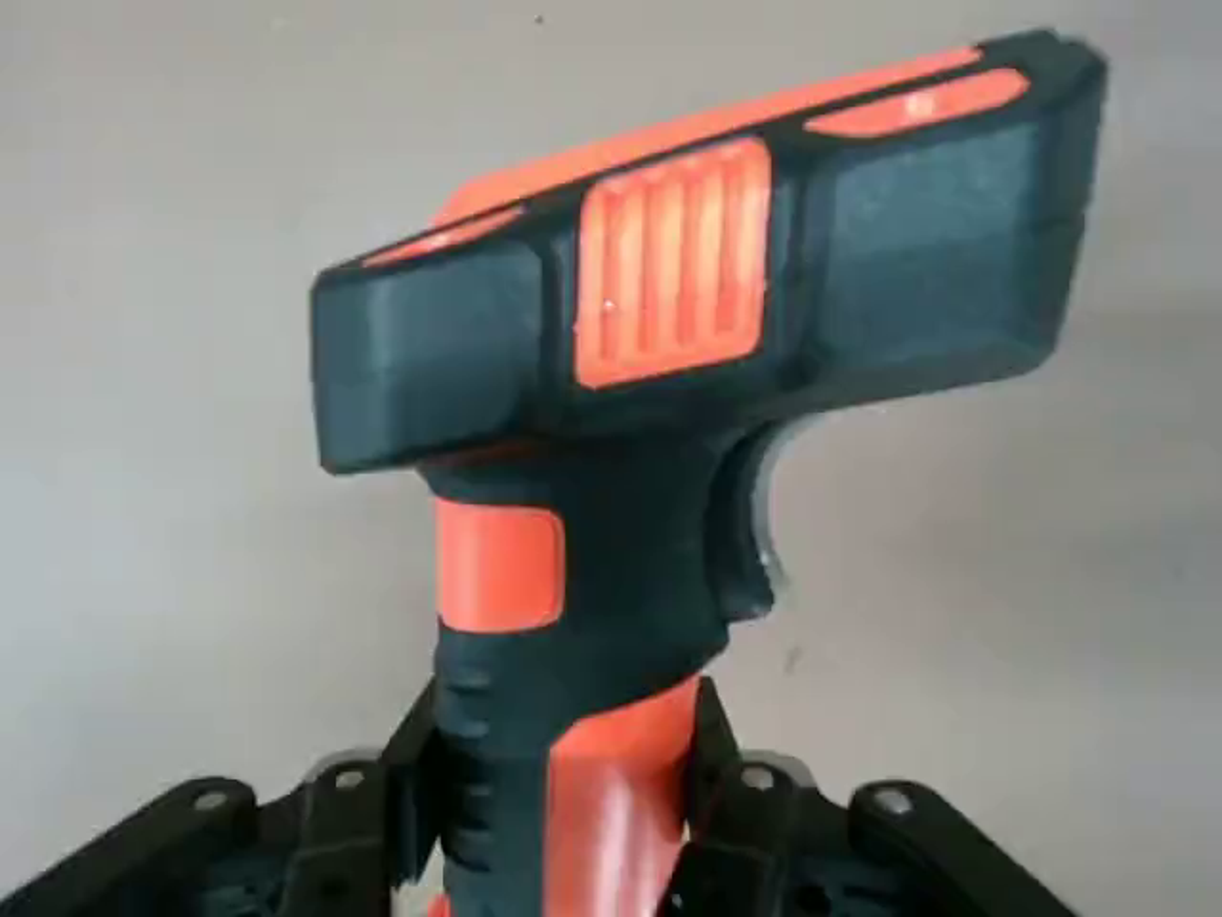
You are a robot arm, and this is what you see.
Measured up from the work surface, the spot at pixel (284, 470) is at 0.000 meters.
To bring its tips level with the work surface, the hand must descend 0.289 meters.
